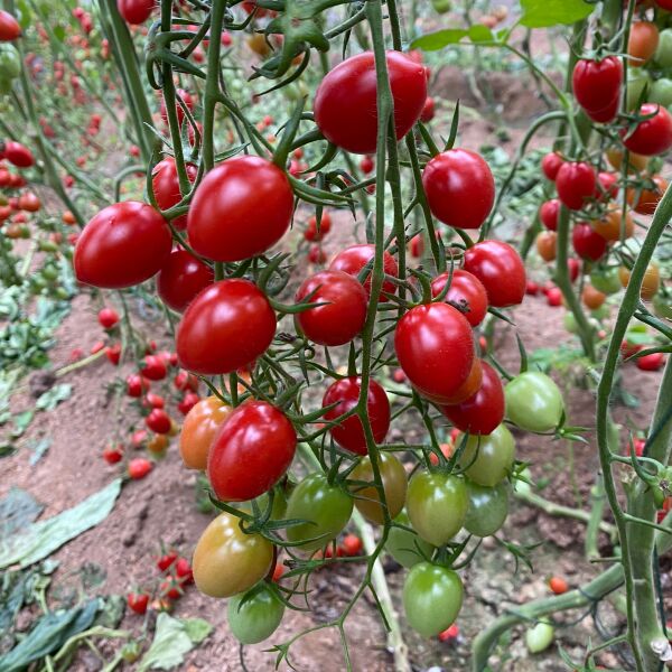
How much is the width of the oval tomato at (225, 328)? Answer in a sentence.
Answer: The oval tomato at (225, 328) has a width of 1.2in.
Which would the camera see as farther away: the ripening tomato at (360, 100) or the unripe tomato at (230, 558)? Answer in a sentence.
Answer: Of the ripening tomato at (360, 100) and the unripe tomato at (230, 558), the one farther from the camera is the unripe tomato.
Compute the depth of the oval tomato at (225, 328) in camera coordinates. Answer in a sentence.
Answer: The picture puts the oval tomato at (225, 328) at a depth of 12.7in.
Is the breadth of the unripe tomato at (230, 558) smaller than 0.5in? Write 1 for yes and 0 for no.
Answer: 0
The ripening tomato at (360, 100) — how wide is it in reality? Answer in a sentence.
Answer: The estimated width of the ripening tomato at (360, 100) is 1.3in.
